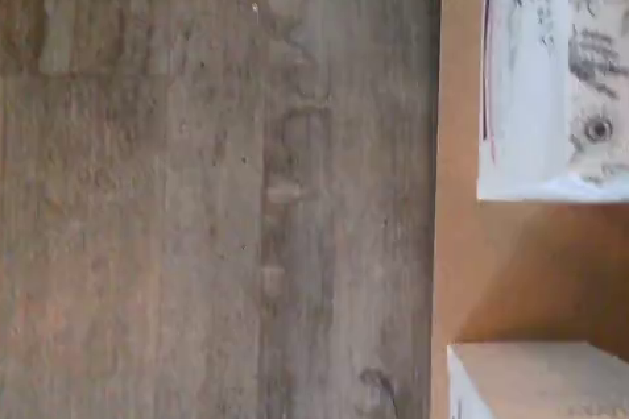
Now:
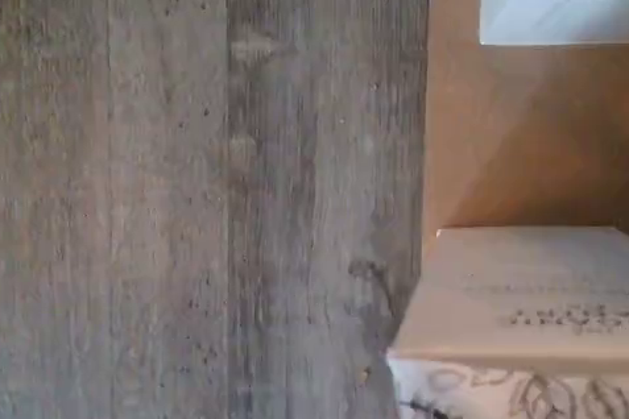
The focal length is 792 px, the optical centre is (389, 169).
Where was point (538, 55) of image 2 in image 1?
[520, 209]
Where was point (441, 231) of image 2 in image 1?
[451, 345]
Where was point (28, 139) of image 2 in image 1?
[91, 269]
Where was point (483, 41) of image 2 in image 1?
[479, 197]
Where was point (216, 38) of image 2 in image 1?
[254, 186]
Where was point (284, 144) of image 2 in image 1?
[307, 272]
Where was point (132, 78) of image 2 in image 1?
[183, 218]
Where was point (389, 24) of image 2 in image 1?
[394, 175]
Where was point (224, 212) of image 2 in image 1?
[256, 330]
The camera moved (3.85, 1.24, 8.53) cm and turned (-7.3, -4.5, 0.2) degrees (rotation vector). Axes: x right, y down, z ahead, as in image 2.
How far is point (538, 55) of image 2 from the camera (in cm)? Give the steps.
Same point in image 1: (520, 209)
Lens distortion: small
Corrected for the turn = (520, 209) rotated by (7.3, 4.5, -0.2) degrees = (585, 107)
Parallax in y = 107 - 55 = 52 px
Pixels from centre = 107 - 169 = -62 px
Depth = (focal length · move down - pixels from centre · move ahead) / parallax = (792 · 1.24 - (-62) · 8.53) / 52 = (982.08 - (-528.86)) / 52 = 1510.94 / 52 = 29.1 cm
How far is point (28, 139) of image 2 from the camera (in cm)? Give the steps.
Same point in image 1: (91, 269)
Lens distortion: small
Corrected for the turn = (91, 269) rotated by (7.3, 4.5, -0.2) degrees = (162, 167)
Parallax in x = 162 - 28 = 134 px
Pixels from centre = 162 - 389 = -227 px
Depth = (focal length · move right - pixels from centre · move ahead) / parallax = (792 · 3.85 - (-227) · 8.53) / 134 = (3049.2 - (-1936.31)) / 134 = 4985.51 / 134 = 37.2 cm
